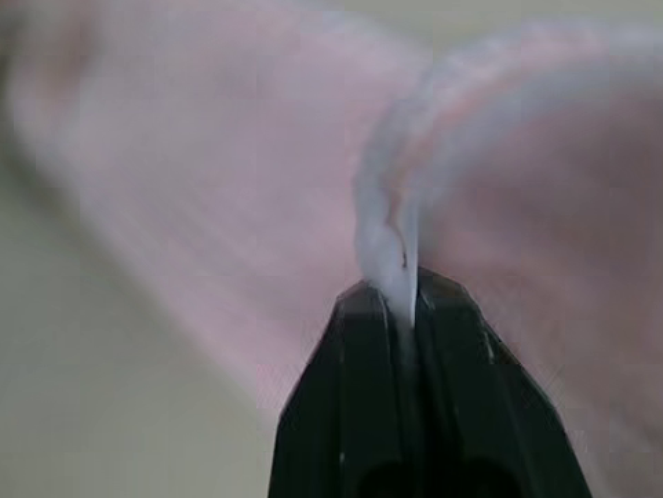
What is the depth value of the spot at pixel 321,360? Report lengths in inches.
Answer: 2.8in
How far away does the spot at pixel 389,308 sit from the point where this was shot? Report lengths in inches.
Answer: 3.1in
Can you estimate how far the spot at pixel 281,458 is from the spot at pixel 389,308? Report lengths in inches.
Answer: 1.1in
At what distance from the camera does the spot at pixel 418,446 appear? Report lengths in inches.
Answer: 2.6in
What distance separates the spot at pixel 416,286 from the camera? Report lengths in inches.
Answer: 3.2in
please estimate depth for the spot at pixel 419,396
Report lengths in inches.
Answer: 2.7in
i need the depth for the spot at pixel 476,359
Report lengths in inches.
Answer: 2.6in
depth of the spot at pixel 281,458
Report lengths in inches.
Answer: 2.4in
